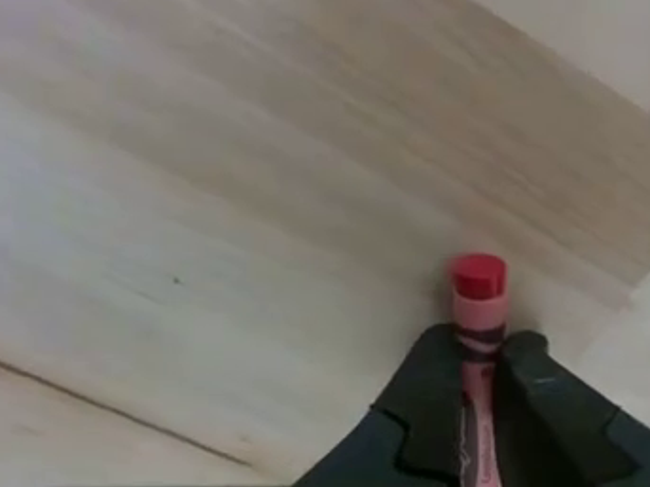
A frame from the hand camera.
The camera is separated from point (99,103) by 0.093 m.
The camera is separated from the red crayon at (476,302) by 0.092 m.
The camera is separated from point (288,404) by 0.111 m.
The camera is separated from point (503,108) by 0.083 m.
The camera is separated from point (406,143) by 0.088 m.
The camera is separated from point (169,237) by 0.100 m.
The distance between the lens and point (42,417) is 0.120 m.
